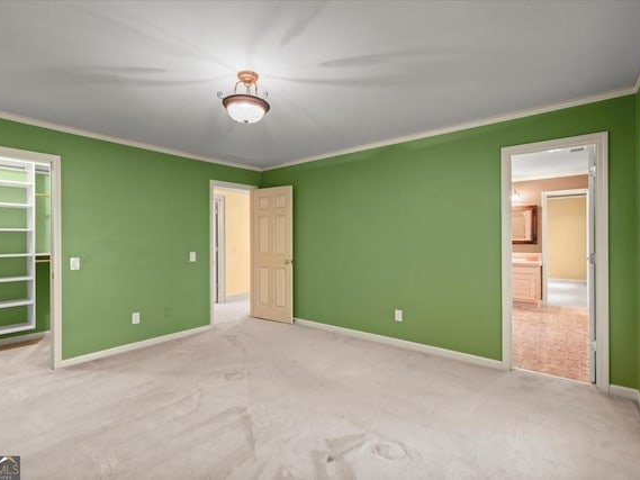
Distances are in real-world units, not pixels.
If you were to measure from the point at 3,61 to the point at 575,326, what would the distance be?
685 cm

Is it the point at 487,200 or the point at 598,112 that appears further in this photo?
the point at 487,200

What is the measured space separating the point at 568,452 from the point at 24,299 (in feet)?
18.7

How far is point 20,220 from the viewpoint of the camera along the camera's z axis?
426cm

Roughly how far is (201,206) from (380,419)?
3560 millimetres

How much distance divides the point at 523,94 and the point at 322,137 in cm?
199

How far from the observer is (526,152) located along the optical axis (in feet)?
10.7

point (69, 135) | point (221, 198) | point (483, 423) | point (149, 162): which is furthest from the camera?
point (221, 198)

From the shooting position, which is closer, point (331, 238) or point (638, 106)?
point (638, 106)

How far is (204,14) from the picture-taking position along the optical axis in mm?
1748

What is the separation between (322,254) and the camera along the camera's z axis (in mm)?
4918

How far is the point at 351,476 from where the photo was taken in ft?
6.14

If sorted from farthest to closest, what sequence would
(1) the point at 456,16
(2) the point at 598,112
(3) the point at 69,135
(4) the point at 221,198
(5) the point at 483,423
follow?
(4) the point at 221,198 → (3) the point at 69,135 → (2) the point at 598,112 → (5) the point at 483,423 → (1) the point at 456,16

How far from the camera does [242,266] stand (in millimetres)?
7316

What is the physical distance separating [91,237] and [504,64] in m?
4.10

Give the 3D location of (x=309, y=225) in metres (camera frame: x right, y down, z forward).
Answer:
(-0.16, -0.21, 5.06)

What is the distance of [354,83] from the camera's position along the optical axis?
8.50 feet

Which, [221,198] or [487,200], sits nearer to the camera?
[487,200]

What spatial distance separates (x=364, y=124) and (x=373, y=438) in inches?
110

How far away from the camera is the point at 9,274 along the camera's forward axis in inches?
164

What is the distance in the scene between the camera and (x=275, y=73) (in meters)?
2.39

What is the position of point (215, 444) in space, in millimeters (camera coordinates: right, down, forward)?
(-654, 1274, 2116)

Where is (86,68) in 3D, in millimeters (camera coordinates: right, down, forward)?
(-1576, -1157, 2258)
